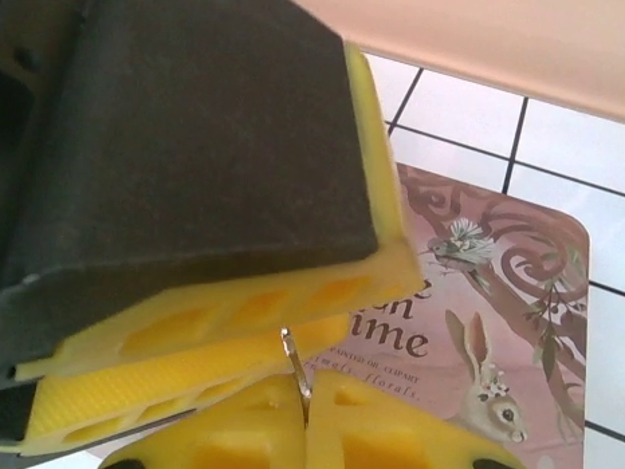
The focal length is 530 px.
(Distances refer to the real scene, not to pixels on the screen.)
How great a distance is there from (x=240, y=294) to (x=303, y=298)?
0.01 m

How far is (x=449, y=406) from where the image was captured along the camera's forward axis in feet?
0.66

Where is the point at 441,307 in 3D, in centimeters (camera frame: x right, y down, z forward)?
(5.5, 3.1, 23.0)

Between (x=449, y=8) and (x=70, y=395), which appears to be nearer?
(x=70, y=395)

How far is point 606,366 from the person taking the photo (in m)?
0.31

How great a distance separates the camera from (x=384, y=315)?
0.23 m

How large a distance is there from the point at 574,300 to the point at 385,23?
381 mm

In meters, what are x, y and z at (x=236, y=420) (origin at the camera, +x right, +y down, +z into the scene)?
(-0.011, 0.026, 0.075)

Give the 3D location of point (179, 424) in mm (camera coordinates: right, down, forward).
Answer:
(-18, 26, 74)

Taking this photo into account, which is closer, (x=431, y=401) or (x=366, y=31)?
(x=431, y=401)

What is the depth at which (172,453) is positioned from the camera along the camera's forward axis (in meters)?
0.07

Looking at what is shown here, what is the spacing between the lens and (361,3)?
0.53 m

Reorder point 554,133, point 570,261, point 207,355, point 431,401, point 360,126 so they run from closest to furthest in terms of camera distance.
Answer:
1. point 360,126
2. point 207,355
3. point 431,401
4. point 570,261
5. point 554,133

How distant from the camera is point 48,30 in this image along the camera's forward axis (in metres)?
0.05

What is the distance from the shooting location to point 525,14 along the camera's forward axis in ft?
1.56

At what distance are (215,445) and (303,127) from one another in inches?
1.72

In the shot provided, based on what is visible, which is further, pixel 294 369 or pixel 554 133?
pixel 554 133

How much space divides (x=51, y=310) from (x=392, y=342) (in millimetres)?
188

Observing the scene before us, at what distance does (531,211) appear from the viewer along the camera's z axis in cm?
27.1

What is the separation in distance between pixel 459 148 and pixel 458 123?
1.30 inches

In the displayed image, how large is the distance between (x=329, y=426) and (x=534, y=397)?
6.32 inches

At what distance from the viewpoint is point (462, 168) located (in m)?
0.42

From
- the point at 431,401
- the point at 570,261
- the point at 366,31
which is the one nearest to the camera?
the point at 431,401
